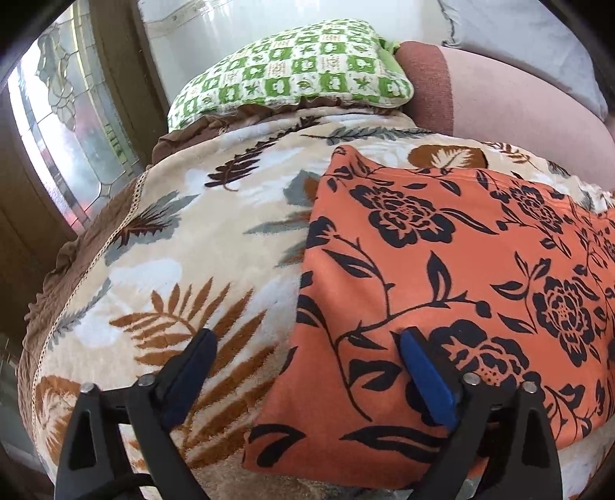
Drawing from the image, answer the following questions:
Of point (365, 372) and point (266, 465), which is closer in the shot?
point (266, 465)

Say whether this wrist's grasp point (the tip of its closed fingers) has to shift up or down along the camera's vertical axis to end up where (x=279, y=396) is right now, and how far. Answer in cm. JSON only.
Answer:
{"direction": "down", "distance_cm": 1.8}

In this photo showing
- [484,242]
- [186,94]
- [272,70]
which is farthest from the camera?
[186,94]

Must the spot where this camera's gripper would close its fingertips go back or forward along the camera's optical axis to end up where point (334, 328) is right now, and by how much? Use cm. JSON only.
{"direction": "back", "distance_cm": 2.5}

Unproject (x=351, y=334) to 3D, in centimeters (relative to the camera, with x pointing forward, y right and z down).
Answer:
(10.3, 2.1, 3.2)

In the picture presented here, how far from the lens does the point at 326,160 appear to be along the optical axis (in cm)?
27.0

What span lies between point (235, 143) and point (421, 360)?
14.19 inches

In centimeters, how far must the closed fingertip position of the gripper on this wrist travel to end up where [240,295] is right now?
5.4

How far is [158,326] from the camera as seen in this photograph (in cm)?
15.0

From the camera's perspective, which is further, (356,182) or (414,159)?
(414,159)

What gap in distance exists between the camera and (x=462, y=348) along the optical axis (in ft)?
0.29

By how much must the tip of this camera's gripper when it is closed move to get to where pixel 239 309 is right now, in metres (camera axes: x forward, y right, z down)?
(0.018, -0.044, -0.005)

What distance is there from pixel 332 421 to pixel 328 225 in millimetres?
110

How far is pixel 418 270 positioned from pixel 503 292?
0.06 meters

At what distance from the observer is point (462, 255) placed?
0.415ft

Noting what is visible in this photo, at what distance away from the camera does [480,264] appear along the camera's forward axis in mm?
121

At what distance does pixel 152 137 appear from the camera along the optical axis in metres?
0.66

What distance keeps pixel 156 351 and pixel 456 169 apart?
31.9 centimetres

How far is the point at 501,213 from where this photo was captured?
0.494 ft

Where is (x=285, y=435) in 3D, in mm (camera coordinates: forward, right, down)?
(72, -8, 65)

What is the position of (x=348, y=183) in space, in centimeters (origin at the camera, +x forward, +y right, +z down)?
(17.6, 3.4, -6.3)

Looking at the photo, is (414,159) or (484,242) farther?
(414,159)

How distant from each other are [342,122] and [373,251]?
0.29m

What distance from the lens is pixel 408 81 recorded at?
29.2 centimetres

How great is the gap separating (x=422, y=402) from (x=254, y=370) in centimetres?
8.8

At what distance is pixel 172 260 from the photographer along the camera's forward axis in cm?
19.8

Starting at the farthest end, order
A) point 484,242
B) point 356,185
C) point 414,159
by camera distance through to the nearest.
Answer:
point 414,159, point 356,185, point 484,242
